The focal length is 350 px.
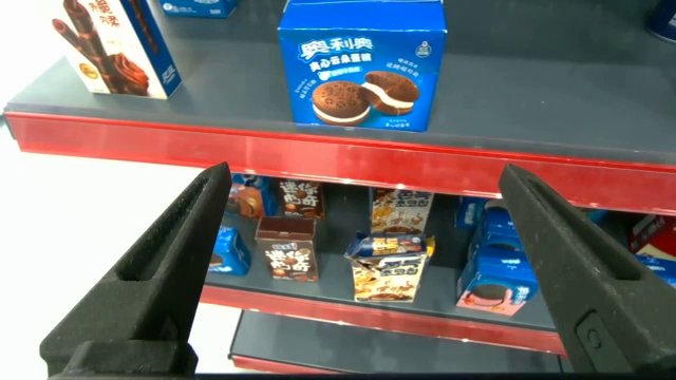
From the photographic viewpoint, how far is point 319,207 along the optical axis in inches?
27.62

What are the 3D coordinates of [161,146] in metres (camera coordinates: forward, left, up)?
(0.301, 0.154, 0.043)

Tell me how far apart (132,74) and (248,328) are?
75.8 centimetres

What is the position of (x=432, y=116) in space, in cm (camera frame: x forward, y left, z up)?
(27.4, -7.5, 6.2)

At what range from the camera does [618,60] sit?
1.042 feet

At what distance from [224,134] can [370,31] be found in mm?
142

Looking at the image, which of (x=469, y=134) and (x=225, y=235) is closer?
(x=469, y=134)

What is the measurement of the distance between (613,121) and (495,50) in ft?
0.41

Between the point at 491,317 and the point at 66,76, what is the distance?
65.2cm

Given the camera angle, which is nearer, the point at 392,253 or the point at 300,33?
the point at 300,33

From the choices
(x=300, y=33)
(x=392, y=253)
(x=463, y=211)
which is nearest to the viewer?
(x=300, y=33)

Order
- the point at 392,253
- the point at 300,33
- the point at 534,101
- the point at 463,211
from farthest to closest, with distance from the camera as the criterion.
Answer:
the point at 463,211
the point at 392,253
the point at 534,101
the point at 300,33

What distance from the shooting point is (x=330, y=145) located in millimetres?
265

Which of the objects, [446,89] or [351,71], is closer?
[351,71]

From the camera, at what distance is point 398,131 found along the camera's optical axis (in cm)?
26.2

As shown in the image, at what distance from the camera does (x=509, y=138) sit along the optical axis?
25.7cm

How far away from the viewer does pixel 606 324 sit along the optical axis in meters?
0.07

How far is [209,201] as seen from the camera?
0.349 feet

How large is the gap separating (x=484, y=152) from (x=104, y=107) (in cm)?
32.8

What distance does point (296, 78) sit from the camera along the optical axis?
243 millimetres

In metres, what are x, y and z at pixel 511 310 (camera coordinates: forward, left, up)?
(0.546, -0.277, -0.184)

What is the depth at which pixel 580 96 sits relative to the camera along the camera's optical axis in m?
0.29

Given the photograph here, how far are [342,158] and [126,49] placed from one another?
8.22 inches
